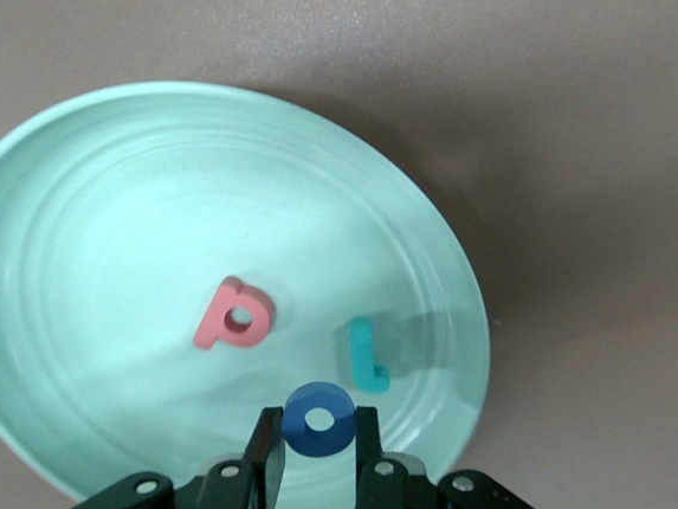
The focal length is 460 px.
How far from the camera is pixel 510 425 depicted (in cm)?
19.9

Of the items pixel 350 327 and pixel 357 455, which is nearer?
pixel 357 455

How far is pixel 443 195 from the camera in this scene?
6.44 inches

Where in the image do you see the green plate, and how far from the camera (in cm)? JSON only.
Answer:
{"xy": [107, 208], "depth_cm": 16.8}

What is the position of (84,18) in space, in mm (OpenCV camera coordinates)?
(-84, -78, 152)

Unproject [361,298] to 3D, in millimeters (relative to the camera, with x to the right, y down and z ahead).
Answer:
(9, 17, 174)

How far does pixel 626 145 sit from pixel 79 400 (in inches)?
9.25

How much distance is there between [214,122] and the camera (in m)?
0.146

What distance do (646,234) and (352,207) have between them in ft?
0.353

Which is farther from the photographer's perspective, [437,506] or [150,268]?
[150,268]

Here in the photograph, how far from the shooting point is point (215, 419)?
0.661 ft

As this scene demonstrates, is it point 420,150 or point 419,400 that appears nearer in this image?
point 420,150

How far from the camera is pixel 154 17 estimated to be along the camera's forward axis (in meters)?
0.150

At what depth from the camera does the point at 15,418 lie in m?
0.186

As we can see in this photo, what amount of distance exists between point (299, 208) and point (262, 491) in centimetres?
9.0

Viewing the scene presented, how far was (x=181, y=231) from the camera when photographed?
0.171m

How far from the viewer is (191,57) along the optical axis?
15.4cm

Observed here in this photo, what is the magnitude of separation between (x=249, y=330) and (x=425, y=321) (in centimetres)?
6.7
